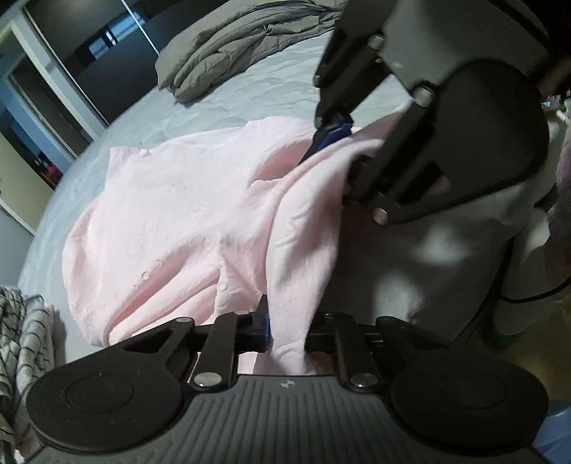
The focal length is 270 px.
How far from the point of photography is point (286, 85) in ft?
1.43

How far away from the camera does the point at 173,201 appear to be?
9.78 inches

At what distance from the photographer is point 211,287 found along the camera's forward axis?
0.17 m

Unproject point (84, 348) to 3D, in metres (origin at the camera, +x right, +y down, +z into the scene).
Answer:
(-0.254, 0.139, 0.239)

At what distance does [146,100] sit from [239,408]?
1450mm

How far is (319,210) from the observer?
0.385 ft

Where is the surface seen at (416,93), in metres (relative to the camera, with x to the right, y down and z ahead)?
(0.049, -0.055, 0.082)

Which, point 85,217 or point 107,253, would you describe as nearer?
point 107,253

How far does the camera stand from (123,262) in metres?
0.22

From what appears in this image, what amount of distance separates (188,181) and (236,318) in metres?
0.21

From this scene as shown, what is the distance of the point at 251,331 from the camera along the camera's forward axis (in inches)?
3.86

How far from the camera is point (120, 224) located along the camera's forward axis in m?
0.26

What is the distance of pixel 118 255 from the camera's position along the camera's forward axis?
229mm

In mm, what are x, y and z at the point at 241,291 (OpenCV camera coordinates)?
(-25, 29, 142)

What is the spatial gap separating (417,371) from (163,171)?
336 millimetres

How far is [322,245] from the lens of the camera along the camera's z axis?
0.12 metres

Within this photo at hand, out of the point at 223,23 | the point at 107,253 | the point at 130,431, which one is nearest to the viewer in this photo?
the point at 130,431

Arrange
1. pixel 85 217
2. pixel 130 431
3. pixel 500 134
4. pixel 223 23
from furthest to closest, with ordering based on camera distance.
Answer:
pixel 223 23 > pixel 85 217 > pixel 500 134 > pixel 130 431

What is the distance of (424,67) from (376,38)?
0.105ft

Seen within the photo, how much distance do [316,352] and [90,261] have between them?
0.918 ft

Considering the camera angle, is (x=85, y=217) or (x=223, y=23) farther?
(x=223, y=23)

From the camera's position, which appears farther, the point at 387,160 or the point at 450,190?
the point at 387,160

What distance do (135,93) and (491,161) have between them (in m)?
2.73
